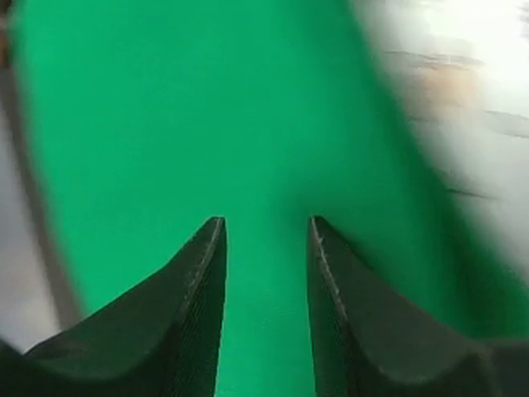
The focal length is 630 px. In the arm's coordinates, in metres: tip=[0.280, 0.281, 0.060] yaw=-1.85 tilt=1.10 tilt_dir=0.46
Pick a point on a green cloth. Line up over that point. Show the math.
Green cloth: at (203, 84)
Where the gripper would land: (324, 217)
Error right in the image ≈ -0.050 m
Error up in the image ≈ 0.032 m
Image right, in the arm's axes = (cos(yaw), sin(yaw)) = (cos(-1.85), sin(-1.85)) = (-0.276, -0.961)
Image up, in the arm's axes = (-sin(yaw), cos(yaw)) = (0.961, -0.276)
Move = error right · image right + error up · image up = -0.050 · (-0.276, -0.961) + 0.032 · (0.961, -0.276) = (0.045, 0.039) m
New position = tip + move = (0.280, 0.281) + (0.045, 0.039) = (0.325, 0.320) m
Length of the move = √(0.045² + 0.039²) = 0.060 m
Lined up already (within 0.02 m)? 0.060 ≥ 0.02, so no
